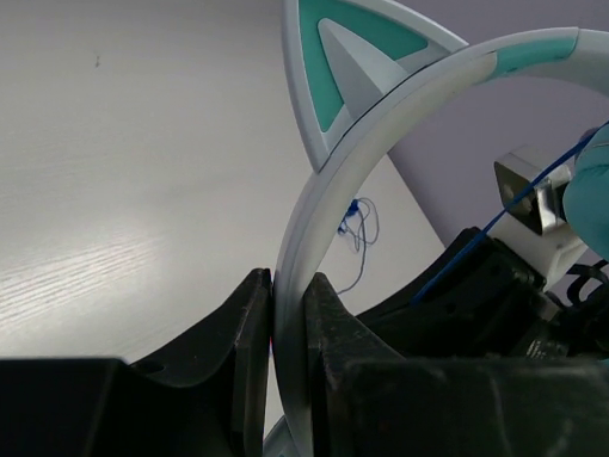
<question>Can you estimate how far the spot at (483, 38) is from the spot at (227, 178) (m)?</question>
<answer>0.449</answer>
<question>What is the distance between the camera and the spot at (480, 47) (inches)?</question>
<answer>4.9</answer>
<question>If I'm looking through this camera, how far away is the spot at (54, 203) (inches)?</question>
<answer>17.6</answer>
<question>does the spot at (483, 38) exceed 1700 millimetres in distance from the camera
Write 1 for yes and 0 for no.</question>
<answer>0</answer>
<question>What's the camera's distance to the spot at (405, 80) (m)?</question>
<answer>0.123</answer>
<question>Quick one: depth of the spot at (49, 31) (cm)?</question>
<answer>53.1</answer>
